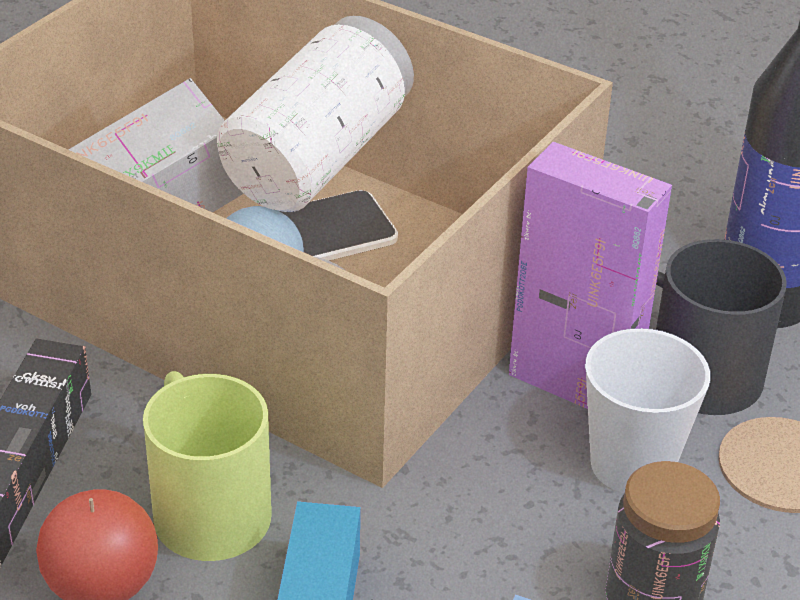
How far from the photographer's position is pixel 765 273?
1189 millimetres

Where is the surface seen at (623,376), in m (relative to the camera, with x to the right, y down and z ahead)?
(0.154, 0.053, 1.143)

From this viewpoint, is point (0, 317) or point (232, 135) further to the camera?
point (0, 317)

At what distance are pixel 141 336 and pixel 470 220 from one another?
26.8cm

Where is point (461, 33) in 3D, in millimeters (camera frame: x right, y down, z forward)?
(47, -203, 1264)

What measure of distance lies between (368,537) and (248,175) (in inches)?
10.88

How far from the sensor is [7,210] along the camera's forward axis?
3.946ft

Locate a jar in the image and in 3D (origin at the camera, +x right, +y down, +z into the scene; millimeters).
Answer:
[315, 113], at (-59, -131, 1163)

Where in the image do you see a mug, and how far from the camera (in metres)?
(720, 332), 1.144 metres

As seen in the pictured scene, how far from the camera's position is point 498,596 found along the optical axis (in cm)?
106.0

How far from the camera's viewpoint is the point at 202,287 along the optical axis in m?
1.121

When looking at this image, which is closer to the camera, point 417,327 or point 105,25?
point 417,327

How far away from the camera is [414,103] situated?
1330 millimetres

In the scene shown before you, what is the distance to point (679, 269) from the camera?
1197 mm

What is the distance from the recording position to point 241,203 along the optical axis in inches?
53.93

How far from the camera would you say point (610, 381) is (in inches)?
44.87

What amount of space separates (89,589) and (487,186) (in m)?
0.497

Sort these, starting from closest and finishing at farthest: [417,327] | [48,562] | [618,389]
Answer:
1. [48,562]
2. [417,327]
3. [618,389]

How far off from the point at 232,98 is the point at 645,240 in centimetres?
49.6
